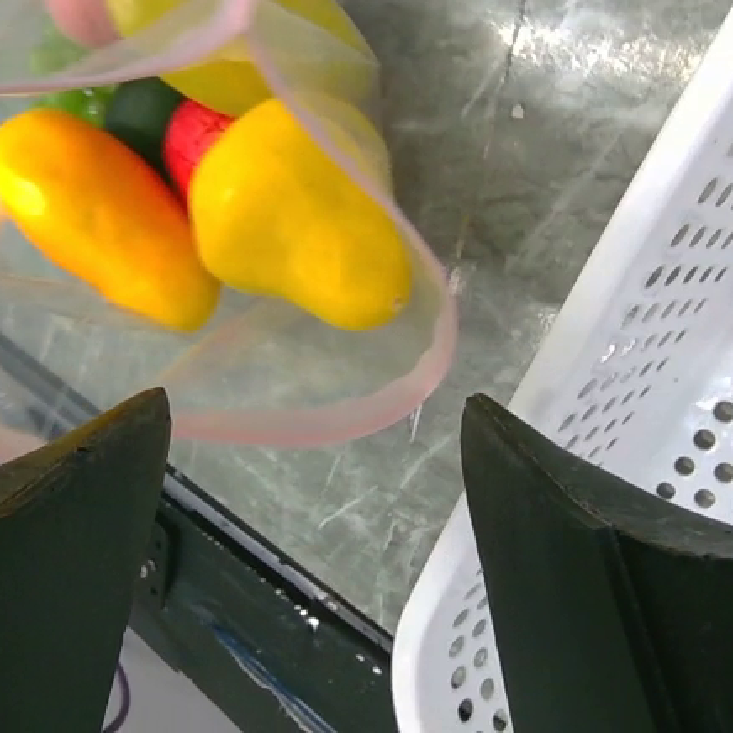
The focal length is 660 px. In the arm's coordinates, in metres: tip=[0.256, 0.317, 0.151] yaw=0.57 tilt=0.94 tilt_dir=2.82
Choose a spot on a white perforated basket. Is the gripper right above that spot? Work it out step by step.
White perforated basket: pixel (693, 370)
Where the gripper would land: (557, 322)
Gap right in the image ≈ 0.048 m
Gap up in the image ≈ -0.011 m
Image right, in the arm's axes = (cos(yaw), sin(yaw)) = (cos(0.57), sin(0.57)) = (0.842, 0.540)
Image up, in the arm's axes = (-sin(yaw), cos(yaw)) = (-0.540, 0.842)
Move = gap right * image right + gap up * image up = 0.048 * (0.842, 0.540) + (-0.011) * (-0.540, 0.842) = (0.046, 0.017) m
Target = tip + move = (0.256, 0.317) + (0.046, 0.017) = (0.302, 0.334) m
Length of the move = sqrt(0.046^2 + 0.017^2) = 0.049 m
Lined up (within 0.02 m)? 0.049 >= 0.02, so no
